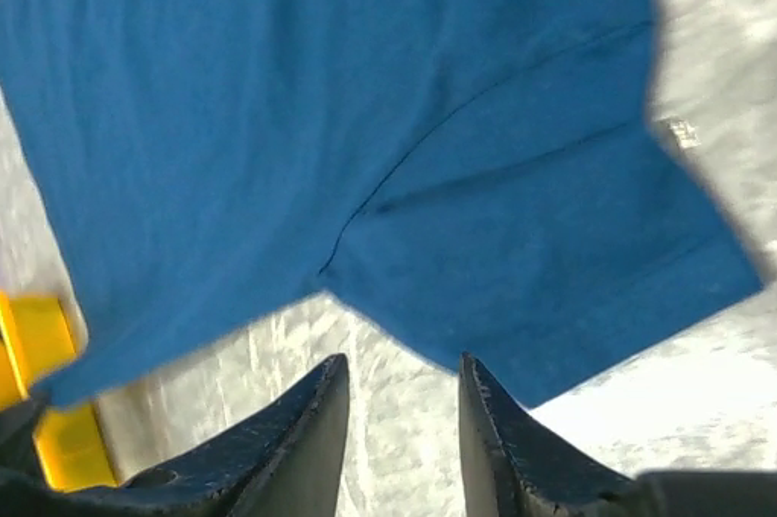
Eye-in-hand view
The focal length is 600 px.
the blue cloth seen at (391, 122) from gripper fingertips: 7.0 in
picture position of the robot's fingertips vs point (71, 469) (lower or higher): higher
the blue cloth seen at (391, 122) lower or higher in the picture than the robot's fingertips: higher
